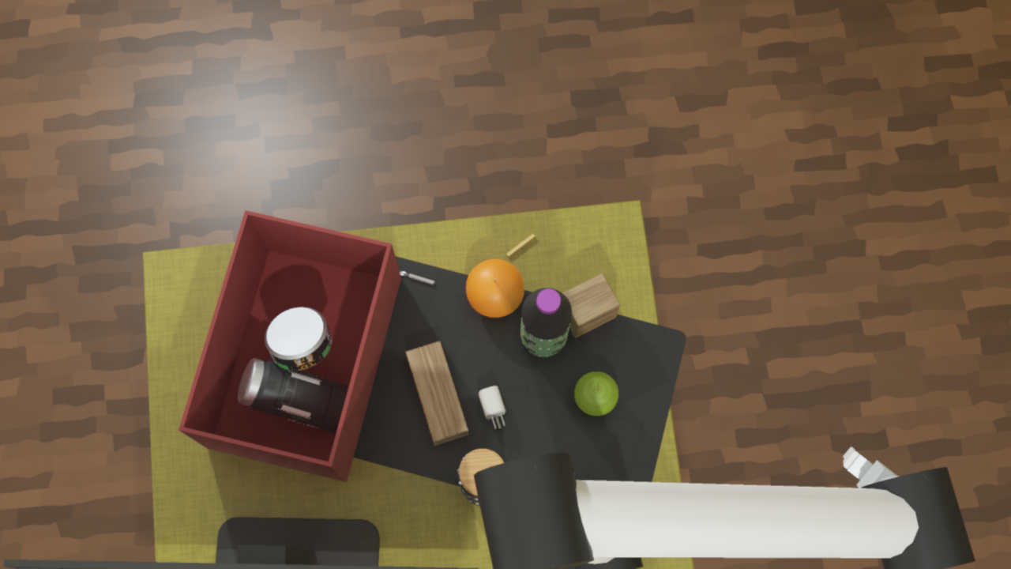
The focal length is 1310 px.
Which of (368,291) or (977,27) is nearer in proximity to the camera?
(368,291)

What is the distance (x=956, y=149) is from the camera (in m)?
2.73

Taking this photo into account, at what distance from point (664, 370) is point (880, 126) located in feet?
3.75

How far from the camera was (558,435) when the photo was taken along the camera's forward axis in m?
1.82

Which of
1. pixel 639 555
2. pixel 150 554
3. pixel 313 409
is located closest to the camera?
pixel 639 555

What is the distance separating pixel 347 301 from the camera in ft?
6.14

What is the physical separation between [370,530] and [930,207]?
58.39 inches

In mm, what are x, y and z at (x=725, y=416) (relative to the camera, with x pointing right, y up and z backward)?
(433, -261, -2581)

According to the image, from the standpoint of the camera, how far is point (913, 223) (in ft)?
8.81

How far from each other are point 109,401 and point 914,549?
1758 millimetres

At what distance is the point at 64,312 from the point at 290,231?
106.4cm

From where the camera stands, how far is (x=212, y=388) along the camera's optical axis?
175.0 cm

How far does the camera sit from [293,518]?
178.5 cm

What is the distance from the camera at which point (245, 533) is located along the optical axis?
177.9 centimetres

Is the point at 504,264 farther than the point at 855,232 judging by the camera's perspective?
No

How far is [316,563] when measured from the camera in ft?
5.78

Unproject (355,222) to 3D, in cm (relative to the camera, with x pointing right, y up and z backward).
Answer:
(-30.6, 12.7, -268.2)
